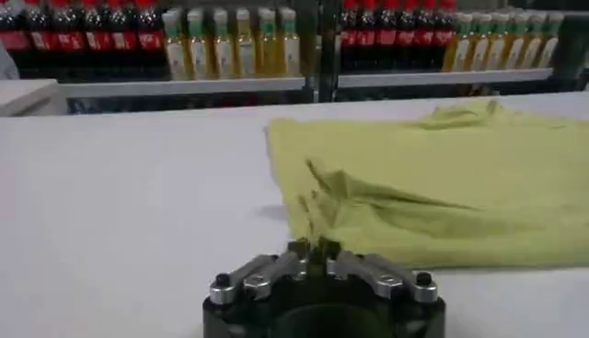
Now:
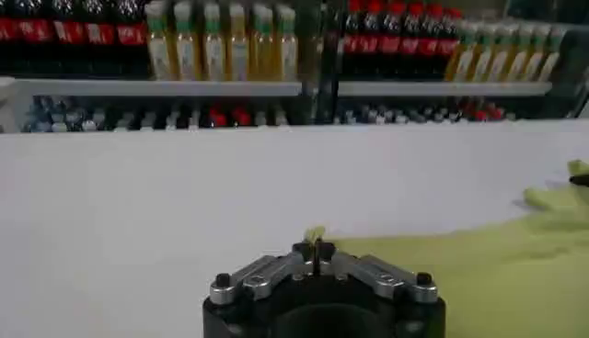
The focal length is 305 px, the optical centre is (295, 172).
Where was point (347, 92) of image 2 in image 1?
[347, 84]
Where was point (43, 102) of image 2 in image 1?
[76, 105]
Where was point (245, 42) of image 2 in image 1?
[251, 42]
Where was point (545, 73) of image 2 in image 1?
[545, 58]
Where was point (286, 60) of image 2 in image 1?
[289, 56]
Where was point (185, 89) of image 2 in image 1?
[199, 87]
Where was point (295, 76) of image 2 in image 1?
[299, 72]
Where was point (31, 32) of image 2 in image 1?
[68, 43]
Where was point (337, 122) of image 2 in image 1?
hidden
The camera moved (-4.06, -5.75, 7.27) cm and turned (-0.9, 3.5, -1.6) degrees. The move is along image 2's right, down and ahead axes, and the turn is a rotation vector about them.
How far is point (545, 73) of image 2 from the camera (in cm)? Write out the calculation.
Match in image 1: (545, 58)
Lens distortion: small
Without the rotation = (545, 58) rotated by (0.9, -3.5, 1.6) degrees = (520, 64)
Parallax in x = 520 - 545 = -25 px
Pixels from centre = 520 - 295 = 225 px
Depth = (focal length * move right - pixels from centre * move ahead) / parallax = (305 * (-4.06) - 225 * 7.27) / (-25) = (-1238.3 - 1635.75) / (-25) = -2874.05 / (-25) = 115.0 cm
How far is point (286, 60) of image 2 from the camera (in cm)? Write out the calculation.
Match in image 1: (289, 56)
Lens distortion: small
Without the rotation = (289, 56) rotated by (0.9, -3.5, 1.6) degrees = (274, 50)
Parallax in x = 274 - 286 = -12 px
Pixels from centre = 274 - 295 = -21 px
Depth = (focal length * move right - pixels from centre * move ahead) / parallax = (305 * (-4.06) - (-21) * 7.27) / (-12) = (-1238.3 - (-152.67)) / (-12) = -1085.63 / (-12) = 90.5 cm
